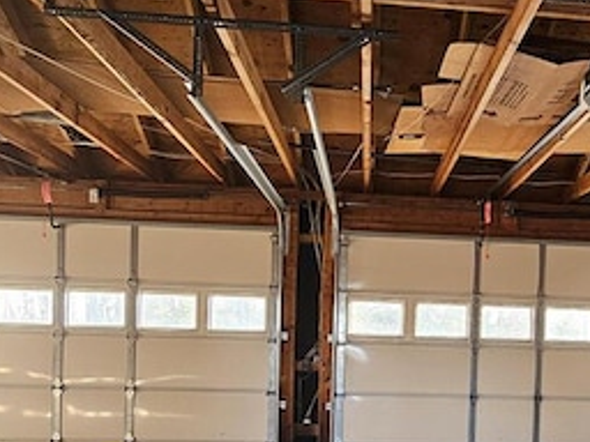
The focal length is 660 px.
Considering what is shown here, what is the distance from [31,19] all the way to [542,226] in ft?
13.9

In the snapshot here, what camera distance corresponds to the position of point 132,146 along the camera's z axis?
221 inches

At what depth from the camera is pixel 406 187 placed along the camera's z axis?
6125mm

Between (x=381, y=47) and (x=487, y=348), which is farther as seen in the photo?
(x=487, y=348)

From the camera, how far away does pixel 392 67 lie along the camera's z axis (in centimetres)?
401

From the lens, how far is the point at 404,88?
406cm

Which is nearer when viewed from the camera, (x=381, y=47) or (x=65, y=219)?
(x=381, y=47)

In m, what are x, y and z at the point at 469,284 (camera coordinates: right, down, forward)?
(1.61, 0.57, 5.86)

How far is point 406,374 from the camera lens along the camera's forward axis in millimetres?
5760

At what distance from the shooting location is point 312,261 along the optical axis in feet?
20.7

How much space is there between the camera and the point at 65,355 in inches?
241

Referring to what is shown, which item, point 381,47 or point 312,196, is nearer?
point 381,47

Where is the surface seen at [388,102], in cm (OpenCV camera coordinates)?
(59, -69, 411)

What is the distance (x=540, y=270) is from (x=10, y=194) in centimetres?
473

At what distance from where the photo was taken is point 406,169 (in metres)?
5.87

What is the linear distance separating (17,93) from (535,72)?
9.65 ft

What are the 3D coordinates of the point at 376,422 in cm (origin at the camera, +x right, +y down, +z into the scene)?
(74, 181, 571)

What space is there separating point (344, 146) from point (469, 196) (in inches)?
49.1

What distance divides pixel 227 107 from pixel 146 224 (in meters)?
2.32

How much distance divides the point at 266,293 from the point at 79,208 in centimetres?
176

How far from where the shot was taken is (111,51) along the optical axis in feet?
11.1
